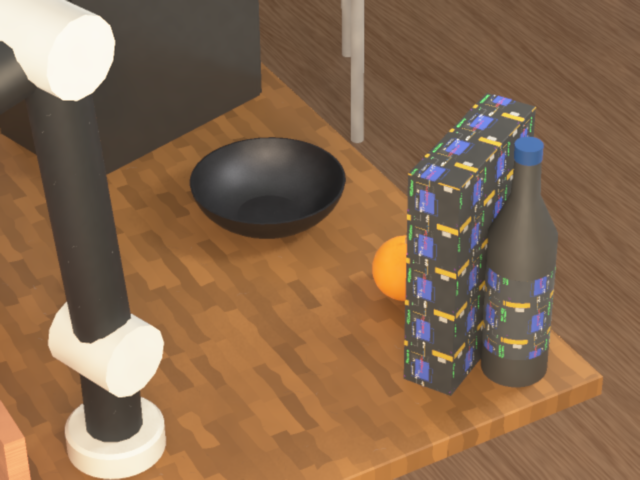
width of the bottle @ (520,277) in scene = 0.07m
distance camera to the bottle @ (520,277) = 1.91m
farther target (the bowl, the box @ (456,239)) = The bowl
3D dist the bowl @ (267,186) to the box @ (456,239) = 0.51m
